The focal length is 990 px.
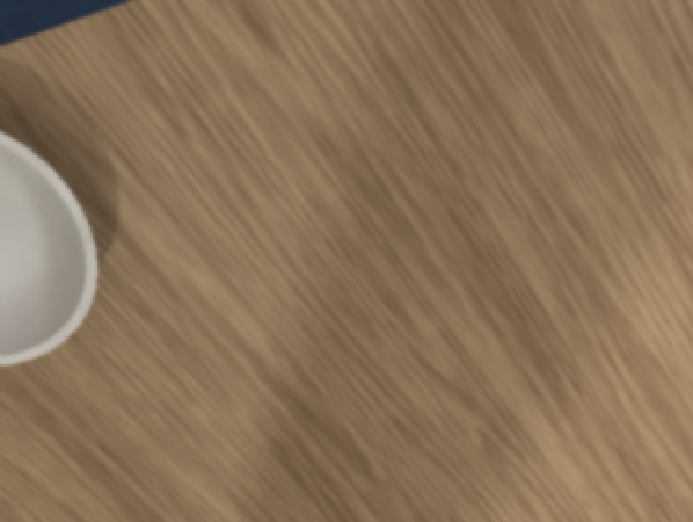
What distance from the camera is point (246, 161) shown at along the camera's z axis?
294mm

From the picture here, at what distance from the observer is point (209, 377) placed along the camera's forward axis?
327 millimetres

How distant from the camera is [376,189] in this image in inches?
11.58

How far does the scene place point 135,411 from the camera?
1.099ft

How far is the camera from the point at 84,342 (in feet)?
1.065
